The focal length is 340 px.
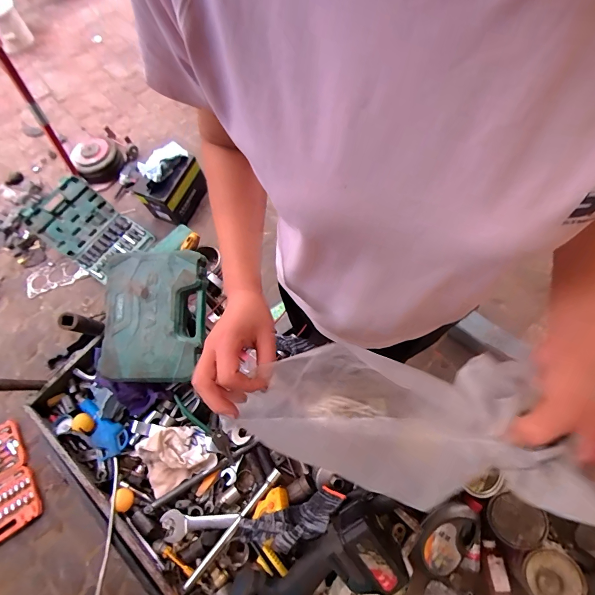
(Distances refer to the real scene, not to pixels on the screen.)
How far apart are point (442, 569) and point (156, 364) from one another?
105.4 centimetres

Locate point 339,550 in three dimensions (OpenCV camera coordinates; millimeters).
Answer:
(58, 353, 479)

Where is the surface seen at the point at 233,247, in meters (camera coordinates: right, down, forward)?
(-0.079, -0.062, 0.421)

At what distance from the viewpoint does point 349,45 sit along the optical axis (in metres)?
0.171

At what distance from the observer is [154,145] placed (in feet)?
6.364

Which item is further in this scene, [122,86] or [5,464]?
[122,86]

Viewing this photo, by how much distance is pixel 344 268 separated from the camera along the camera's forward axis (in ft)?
1.035

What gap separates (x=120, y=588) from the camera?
1070 millimetres

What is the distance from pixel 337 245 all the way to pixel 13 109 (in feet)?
8.711

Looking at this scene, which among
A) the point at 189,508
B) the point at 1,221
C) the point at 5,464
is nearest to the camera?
the point at 189,508

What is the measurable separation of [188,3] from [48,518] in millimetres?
1546

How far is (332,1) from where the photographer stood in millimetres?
160

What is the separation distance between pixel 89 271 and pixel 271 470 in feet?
4.344

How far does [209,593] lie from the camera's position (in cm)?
56.9

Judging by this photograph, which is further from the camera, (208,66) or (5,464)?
(5,464)

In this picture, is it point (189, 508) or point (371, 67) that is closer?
point (371, 67)

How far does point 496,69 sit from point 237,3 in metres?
0.136

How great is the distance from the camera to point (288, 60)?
7.47 inches

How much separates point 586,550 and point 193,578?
3.889ft

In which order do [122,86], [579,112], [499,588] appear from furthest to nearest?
[122,86] > [499,588] > [579,112]

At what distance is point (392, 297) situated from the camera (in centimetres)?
33.0

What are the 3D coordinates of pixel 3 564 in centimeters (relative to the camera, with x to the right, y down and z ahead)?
(-98.0, 88.8, 114.1)

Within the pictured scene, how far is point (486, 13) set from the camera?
0.143 m
